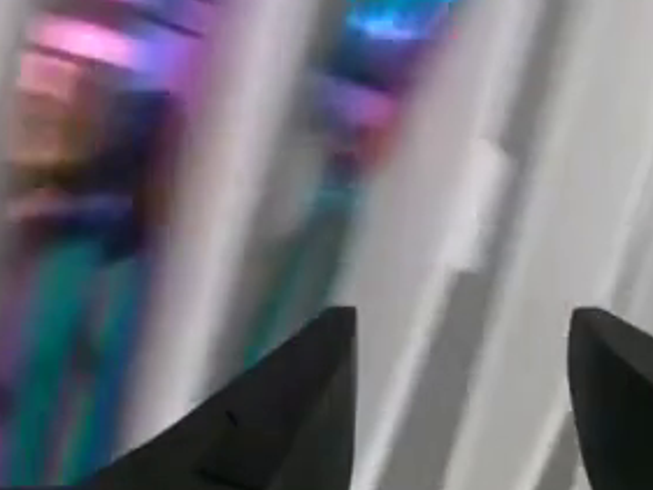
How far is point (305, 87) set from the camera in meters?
0.214

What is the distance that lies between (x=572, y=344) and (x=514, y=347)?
0.567ft

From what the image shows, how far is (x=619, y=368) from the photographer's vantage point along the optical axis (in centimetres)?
8.4

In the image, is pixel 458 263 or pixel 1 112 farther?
pixel 458 263

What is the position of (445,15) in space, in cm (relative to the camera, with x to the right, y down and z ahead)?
(3.5, -6.9, 21.9)

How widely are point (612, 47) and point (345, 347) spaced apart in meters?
0.186

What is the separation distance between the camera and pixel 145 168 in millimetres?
200

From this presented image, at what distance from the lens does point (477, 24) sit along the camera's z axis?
227 millimetres

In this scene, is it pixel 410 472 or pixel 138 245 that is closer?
pixel 138 245

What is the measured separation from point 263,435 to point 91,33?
145 millimetres

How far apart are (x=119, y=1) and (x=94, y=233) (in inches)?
2.32

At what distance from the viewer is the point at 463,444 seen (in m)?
0.271

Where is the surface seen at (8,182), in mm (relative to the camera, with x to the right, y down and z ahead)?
(-76, -15, 187)

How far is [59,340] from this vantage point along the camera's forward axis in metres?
0.204

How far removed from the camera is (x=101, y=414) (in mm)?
213

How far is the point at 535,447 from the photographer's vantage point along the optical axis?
28.5cm

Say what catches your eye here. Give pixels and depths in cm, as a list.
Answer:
- tray (91, 173): 19.5 cm

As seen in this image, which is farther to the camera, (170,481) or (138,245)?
(138,245)
